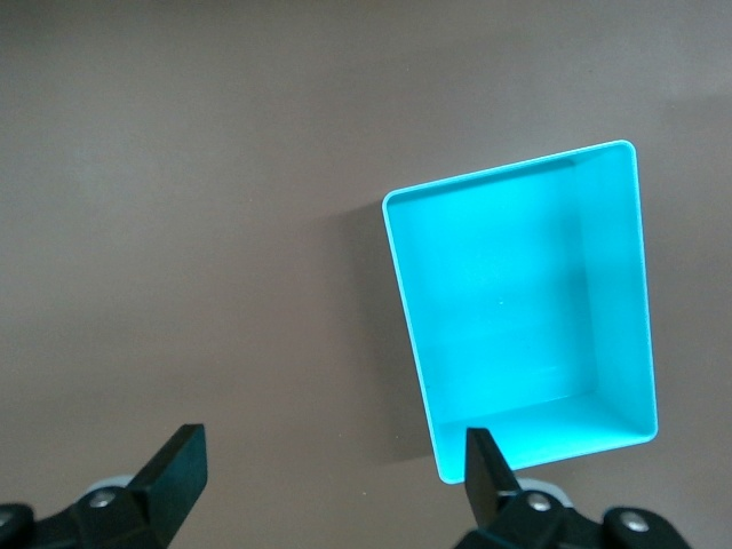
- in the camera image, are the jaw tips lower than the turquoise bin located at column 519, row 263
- Yes.
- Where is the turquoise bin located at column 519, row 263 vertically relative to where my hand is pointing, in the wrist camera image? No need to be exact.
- Up 0.03 m.
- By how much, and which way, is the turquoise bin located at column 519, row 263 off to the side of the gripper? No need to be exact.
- Right 0.19 m.
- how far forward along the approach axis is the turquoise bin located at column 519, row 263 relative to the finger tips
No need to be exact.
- ~0.37 m.
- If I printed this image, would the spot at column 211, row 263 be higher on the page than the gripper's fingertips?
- Yes.
